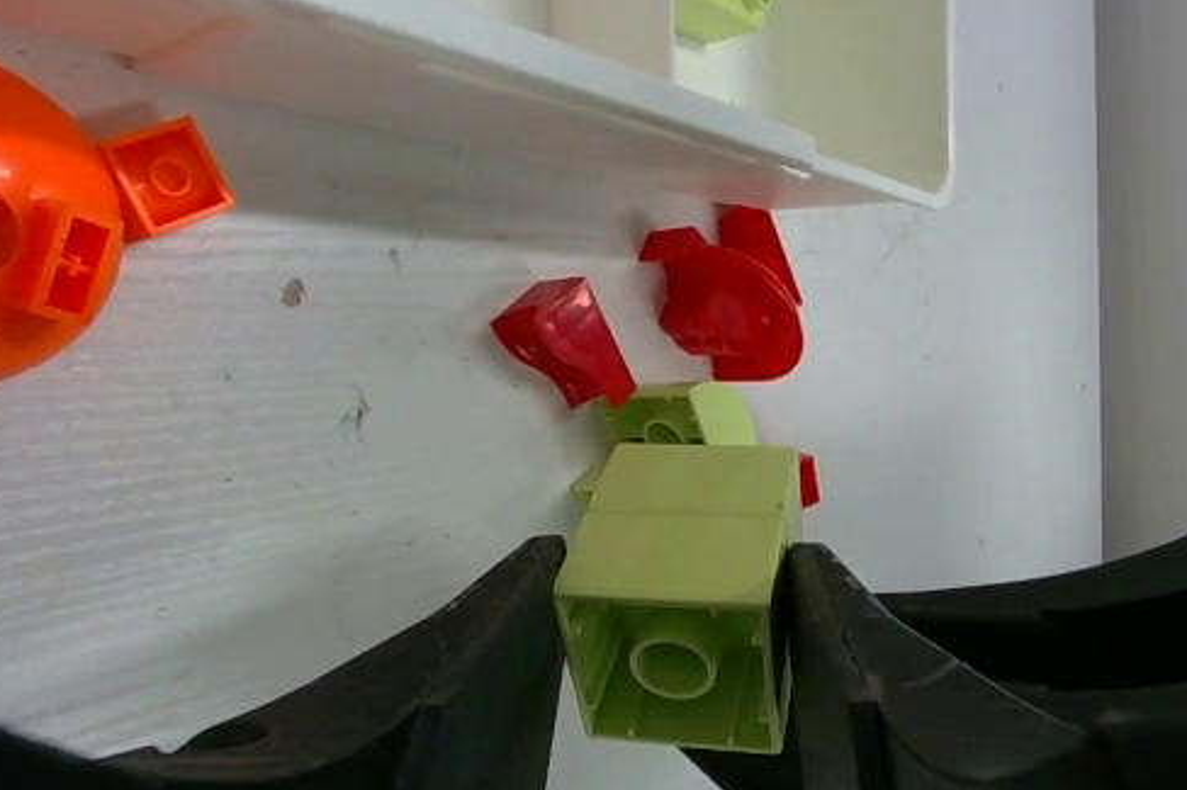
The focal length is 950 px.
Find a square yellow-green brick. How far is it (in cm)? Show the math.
Pixel: (682, 618)
Opposite edges: (668, 743), (677, 515)
Apparent size = √((677 - 668)² + (743 - 515)²) = 228 px
Physical size ≈ 3.6 cm
Distance from the camera = focal length · physical size / apparent size = 950 · 3.6 / 228 = 15.0 cm
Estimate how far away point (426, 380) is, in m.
0.21
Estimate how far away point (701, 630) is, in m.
0.14
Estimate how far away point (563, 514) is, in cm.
23.9
